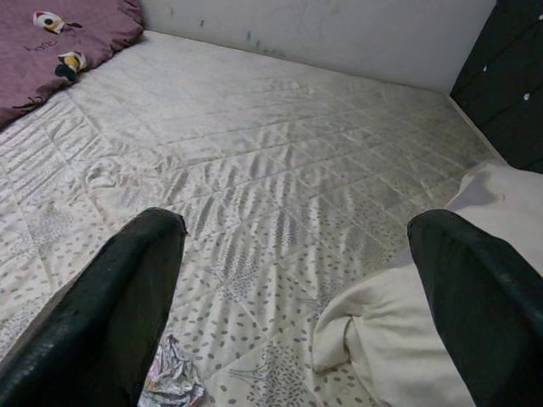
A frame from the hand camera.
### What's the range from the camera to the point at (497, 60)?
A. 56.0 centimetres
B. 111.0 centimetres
B

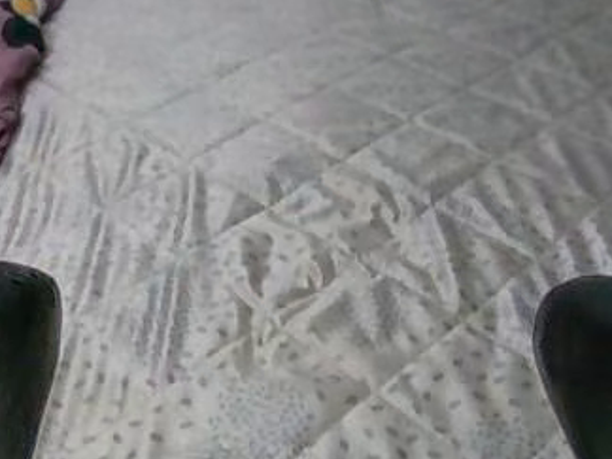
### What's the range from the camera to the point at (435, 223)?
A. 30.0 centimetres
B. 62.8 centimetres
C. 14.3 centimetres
B

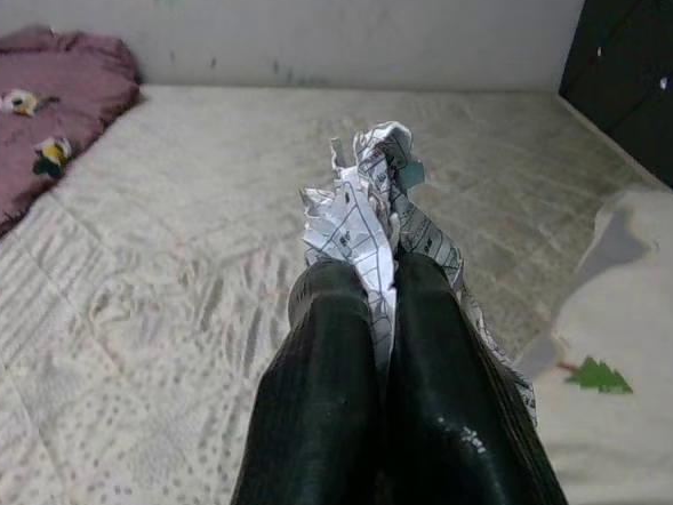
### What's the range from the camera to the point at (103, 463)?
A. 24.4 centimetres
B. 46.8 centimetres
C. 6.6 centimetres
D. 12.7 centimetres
B

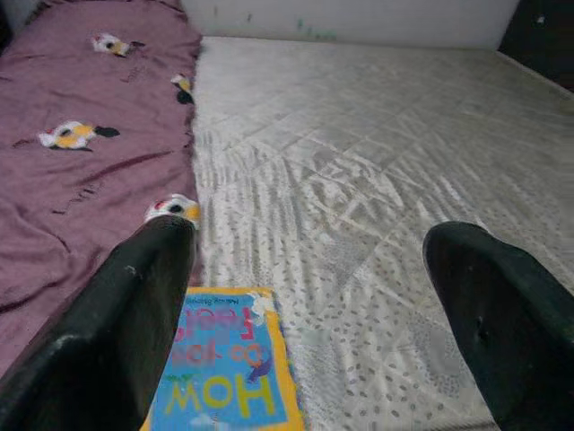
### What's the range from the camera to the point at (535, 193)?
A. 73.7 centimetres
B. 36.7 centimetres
A

